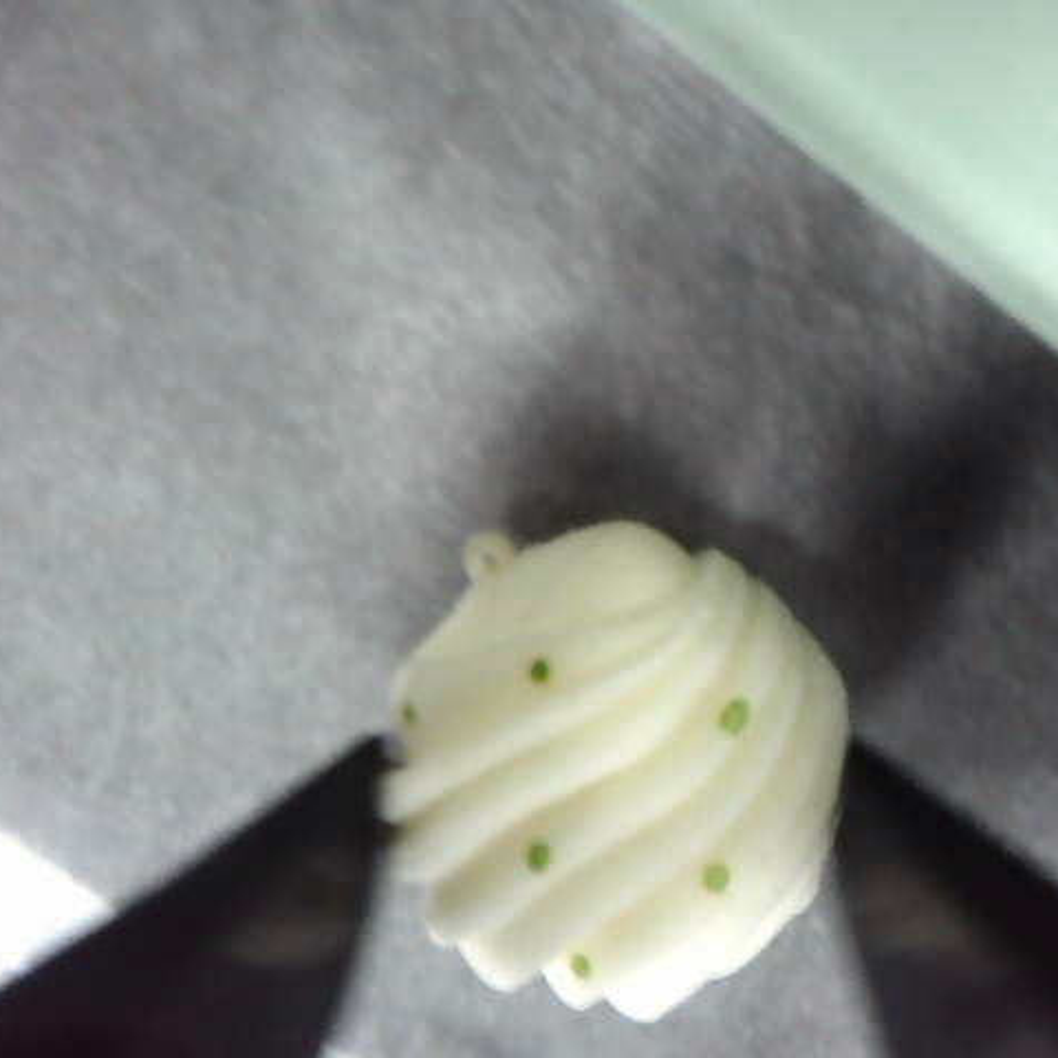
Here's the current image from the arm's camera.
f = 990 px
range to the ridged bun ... 9.8 centimetres
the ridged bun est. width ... 4.8 centimetres
